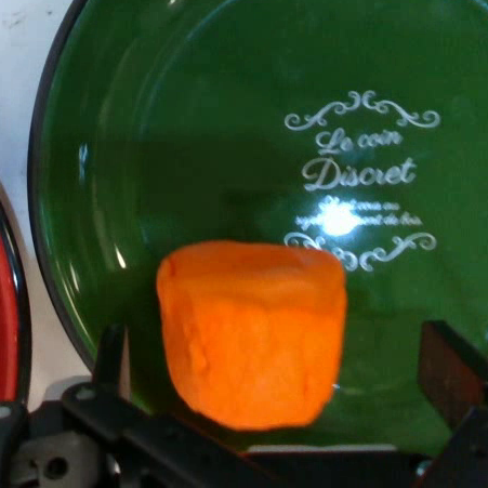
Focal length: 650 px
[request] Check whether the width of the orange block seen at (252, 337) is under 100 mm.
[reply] yes
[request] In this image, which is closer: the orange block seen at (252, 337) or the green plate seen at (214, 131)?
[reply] the orange block
